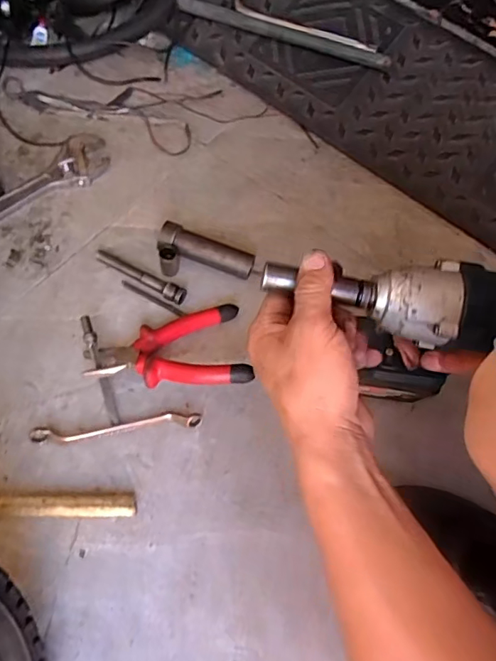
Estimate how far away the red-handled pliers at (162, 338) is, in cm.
60.3
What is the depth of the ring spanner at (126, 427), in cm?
57.4
